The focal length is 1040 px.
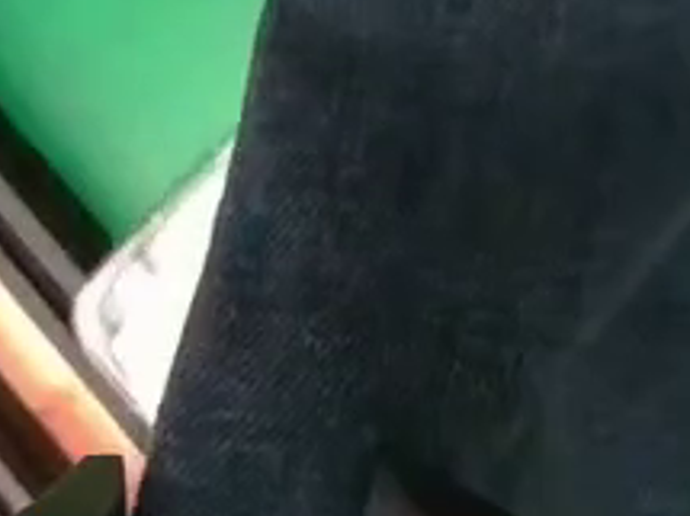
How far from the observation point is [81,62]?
0.227 m

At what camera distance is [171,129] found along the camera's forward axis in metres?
0.225

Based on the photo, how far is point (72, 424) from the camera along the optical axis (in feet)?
0.801

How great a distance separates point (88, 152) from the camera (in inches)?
9.13

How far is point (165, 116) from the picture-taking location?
0.225 meters
